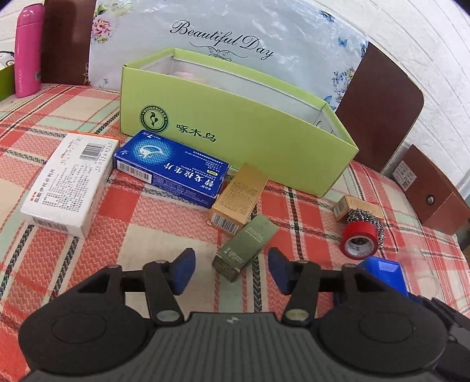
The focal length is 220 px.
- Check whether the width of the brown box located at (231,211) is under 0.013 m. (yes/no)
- No
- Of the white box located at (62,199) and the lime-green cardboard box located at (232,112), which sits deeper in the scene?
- The lime-green cardboard box
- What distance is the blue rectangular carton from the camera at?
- 0.203 m
